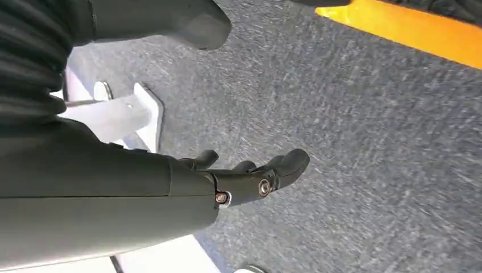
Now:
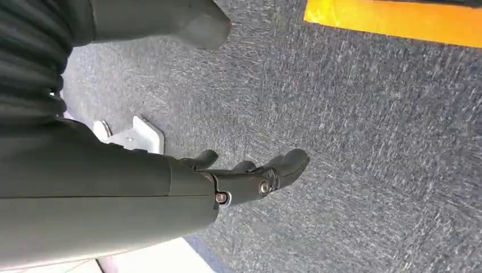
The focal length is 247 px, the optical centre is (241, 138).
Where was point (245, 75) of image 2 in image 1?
[249, 59]
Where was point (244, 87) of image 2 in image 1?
[247, 70]
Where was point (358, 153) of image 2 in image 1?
[346, 153]
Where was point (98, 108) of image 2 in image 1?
[100, 69]
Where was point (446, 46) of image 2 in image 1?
[447, 62]
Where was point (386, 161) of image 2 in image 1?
[371, 164]
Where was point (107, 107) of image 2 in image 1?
[110, 69]
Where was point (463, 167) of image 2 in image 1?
[440, 180]
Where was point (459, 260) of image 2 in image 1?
[420, 263]
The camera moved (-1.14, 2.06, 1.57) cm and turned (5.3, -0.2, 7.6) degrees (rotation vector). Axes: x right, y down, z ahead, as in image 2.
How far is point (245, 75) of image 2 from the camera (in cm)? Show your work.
In image 1: (249, 59)
Lens distortion: small
With the camera's turn undone = (249, 59) rotated by (-5.3, 0.2, -7.6) degrees = (241, 83)
Disparity in y = 83 - 75 = 8 px, too small to triangulate
Depth ≈ 79.1 cm
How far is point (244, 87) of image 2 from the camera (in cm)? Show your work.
In image 1: (247, 70)
Lens distortion: small
With the camera's turn undone = (247, 70) rotated by (-5.3, 0.2, -7.6) degrees = (240, 94)
Disparity in y = 94 - 87 = 7 px, too small to triangulate
Depth ≈ 80.4 cm
